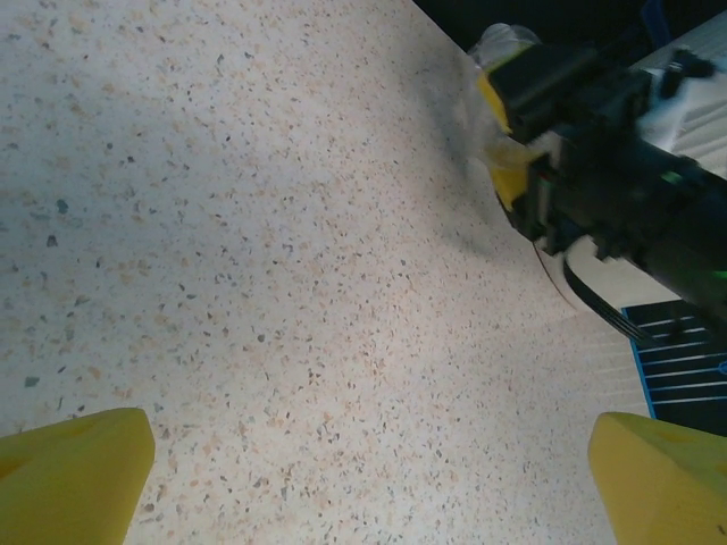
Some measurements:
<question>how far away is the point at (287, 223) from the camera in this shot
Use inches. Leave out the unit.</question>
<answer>7.8</answer>
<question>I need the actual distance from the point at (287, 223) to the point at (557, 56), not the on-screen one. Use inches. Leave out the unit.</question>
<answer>7.0</answer>
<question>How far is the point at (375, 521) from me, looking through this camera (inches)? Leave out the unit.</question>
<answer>7.4</answer>
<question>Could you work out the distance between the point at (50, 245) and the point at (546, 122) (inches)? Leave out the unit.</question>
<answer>9.3</answer>
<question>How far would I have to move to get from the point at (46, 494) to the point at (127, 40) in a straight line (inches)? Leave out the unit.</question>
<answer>6.4</answer>
